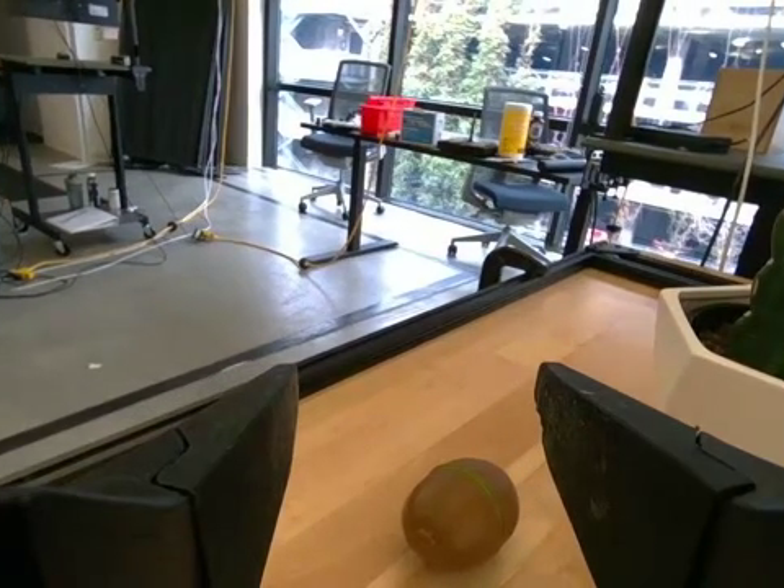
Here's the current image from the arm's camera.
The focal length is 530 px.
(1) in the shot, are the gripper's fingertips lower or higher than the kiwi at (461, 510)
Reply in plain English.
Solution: The gripper's fingertips are higher in the shot.
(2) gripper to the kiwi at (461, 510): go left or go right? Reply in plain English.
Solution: In the photo, the kiwi at (461, 510) is found to the right of the gripper.
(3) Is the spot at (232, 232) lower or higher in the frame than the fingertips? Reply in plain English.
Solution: The spot at (232, 232) is higher in the frame.
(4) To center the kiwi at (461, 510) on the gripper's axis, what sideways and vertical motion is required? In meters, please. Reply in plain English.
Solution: In the gripper frame, pointing the fingers straight at the kiwi at (461, 510) calls for a shift of 0.035 meters right and 0.132 meters down.
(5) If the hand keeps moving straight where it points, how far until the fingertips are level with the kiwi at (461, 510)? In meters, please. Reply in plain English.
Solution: Only counting the approach direction, the kiwi at (461, 510) is forward of the fingertip plane by 0.114 meters.
